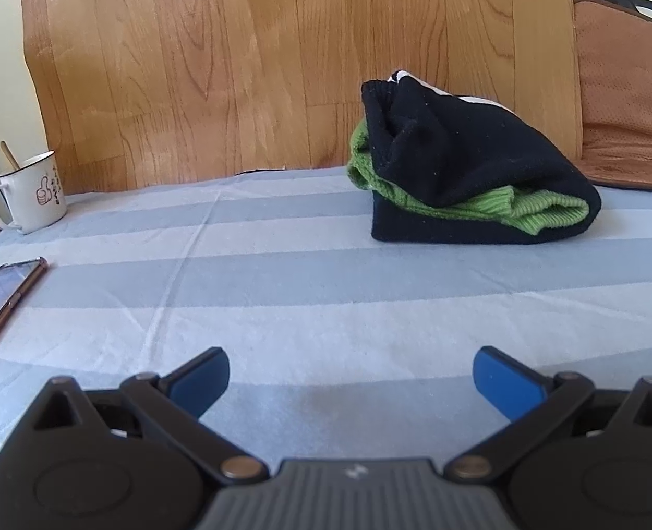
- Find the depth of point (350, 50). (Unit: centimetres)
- Looks like 40.0 cm.
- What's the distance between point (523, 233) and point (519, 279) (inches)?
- The distance is about 1.8 in.
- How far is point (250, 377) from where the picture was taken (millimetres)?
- Approximately 180 mm.
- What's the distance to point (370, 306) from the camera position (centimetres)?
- Looks like 21.9 cm.
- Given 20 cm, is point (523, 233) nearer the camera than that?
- nope
